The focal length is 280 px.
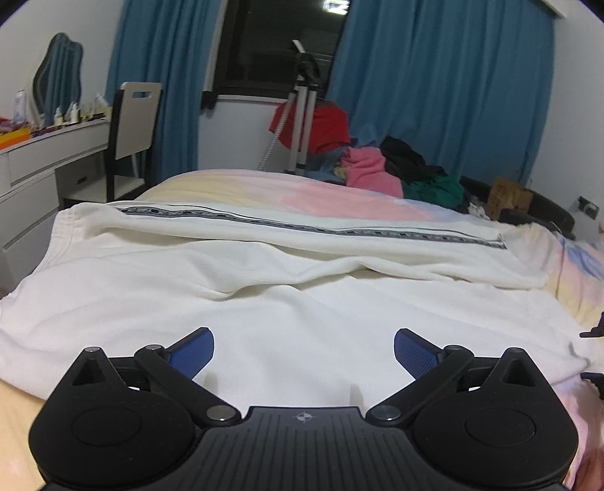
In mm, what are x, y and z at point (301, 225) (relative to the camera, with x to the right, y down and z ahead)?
(0, -63, 459)

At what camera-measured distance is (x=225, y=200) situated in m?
0.520

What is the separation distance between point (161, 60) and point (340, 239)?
6.469 feet

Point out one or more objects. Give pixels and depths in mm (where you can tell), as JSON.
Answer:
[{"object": "tripod", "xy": [302, 113], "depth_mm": 1169}, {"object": "white desk", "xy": [49, 150]}, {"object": "white garment", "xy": [264, 286], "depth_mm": 311}, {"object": "pastel bed", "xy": [339, 192], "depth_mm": 637}]

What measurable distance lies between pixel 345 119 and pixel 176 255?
51.56 inches

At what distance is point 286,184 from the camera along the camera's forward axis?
0.636m

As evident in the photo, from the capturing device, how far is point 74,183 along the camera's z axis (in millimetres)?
1330

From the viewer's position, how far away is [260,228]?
387 mm

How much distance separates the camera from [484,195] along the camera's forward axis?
1.729 m

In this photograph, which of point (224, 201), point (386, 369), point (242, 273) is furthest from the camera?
point (224, 201)

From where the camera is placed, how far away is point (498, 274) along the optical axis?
454 mm

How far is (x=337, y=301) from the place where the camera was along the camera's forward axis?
312mm

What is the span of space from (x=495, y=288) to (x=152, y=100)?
1.567m

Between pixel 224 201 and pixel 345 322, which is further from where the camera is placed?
pixel 224 201

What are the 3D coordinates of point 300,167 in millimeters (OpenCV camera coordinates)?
(-5, -494, 1382)

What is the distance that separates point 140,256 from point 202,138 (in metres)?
1.738

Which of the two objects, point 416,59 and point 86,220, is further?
point 416,59

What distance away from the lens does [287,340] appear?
0.248 metres
